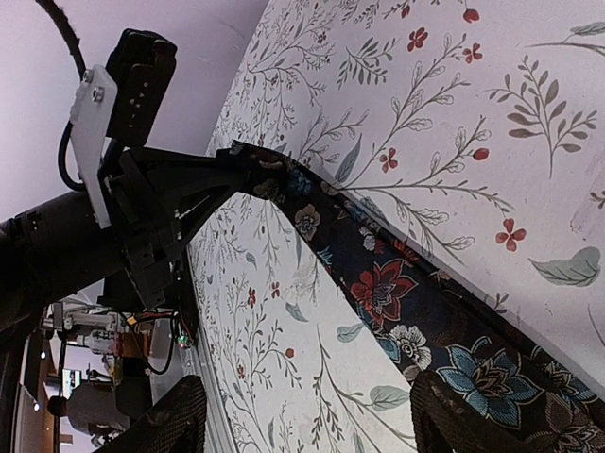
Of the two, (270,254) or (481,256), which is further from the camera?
(270,254)

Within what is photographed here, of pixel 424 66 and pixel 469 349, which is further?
pixel 424 66

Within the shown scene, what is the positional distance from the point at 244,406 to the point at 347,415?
0.15 meters

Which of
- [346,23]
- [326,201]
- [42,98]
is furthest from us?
[42,98]

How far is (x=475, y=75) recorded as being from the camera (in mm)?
129

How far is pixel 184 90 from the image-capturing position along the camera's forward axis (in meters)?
0.54

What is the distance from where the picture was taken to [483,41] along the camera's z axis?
12.5 centimetres

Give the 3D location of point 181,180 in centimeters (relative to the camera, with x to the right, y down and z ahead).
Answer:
(-7.0, -2.5, 17.6)

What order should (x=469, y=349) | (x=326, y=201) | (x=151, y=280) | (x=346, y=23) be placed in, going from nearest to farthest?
(x=469, y=349), (x=151, y=280), (x=326, y=201), (x=346, y=23)

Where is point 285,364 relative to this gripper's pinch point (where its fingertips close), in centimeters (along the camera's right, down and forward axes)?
(-1.5, 5.3, 13.2)

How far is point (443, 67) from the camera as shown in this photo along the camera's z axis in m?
0.15

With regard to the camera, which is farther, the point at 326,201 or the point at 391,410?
the point at 326,201

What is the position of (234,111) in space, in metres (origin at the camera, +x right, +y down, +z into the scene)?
(-0.102, -0.166, 0.450)

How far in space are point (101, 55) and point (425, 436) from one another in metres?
0.64

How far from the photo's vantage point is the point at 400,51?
0.579 feet

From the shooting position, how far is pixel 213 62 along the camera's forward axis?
0.53 meters

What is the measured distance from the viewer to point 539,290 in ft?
0.31

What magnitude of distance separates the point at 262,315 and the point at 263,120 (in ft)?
0.68

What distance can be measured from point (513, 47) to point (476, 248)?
95 millimetres

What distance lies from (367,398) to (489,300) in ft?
0.28

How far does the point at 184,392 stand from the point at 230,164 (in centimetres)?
16.7

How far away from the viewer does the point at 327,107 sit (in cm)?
23.6

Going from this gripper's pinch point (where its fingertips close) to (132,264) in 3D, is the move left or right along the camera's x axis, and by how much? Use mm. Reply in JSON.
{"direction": "left", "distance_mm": 85}

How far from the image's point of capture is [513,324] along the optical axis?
0.10 metres

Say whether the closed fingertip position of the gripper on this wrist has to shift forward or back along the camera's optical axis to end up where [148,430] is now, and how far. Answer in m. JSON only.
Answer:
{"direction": "back", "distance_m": 0.035}

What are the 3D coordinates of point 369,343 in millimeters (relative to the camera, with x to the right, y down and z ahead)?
(35, 64, 163)

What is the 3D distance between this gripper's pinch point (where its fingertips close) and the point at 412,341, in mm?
56
